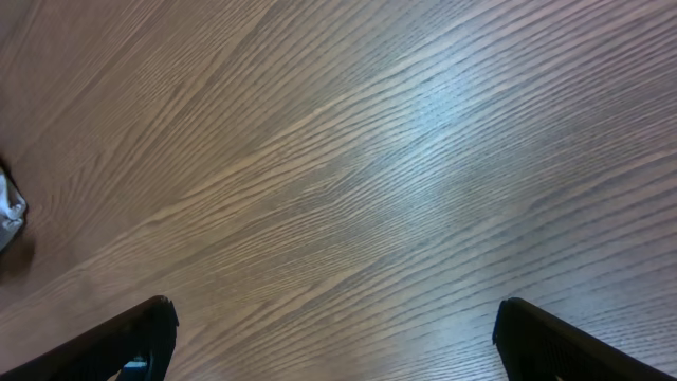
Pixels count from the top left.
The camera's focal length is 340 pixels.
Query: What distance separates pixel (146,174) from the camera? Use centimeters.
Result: 46 cm
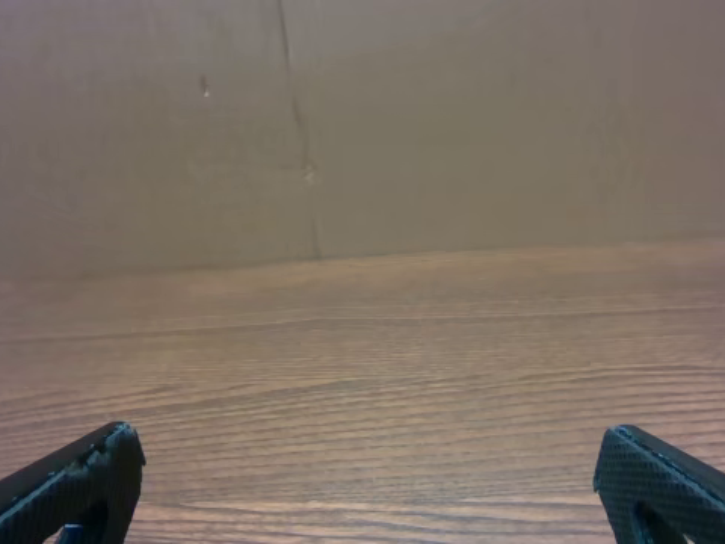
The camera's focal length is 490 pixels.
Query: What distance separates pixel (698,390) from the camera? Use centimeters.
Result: 35 cm
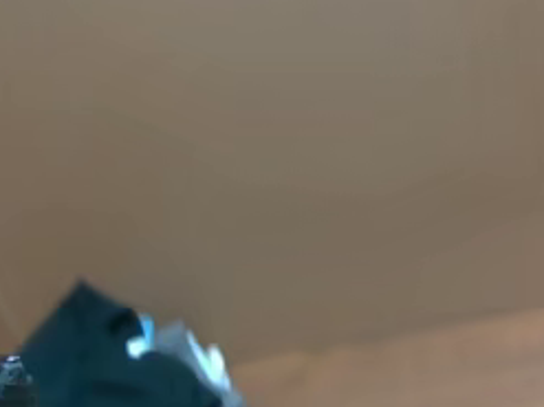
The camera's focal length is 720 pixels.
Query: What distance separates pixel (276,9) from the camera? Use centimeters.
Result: 86 cm
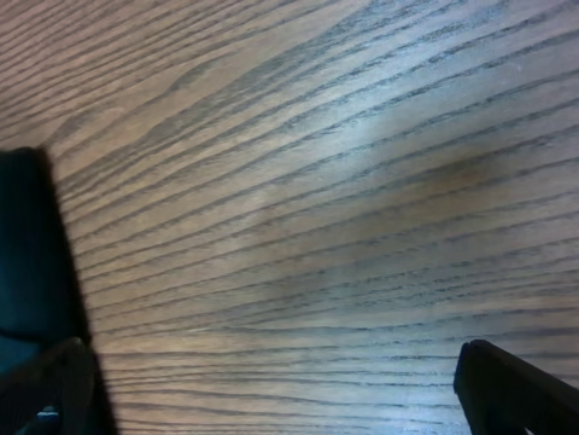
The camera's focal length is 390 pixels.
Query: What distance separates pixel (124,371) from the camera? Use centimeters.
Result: 21 cm
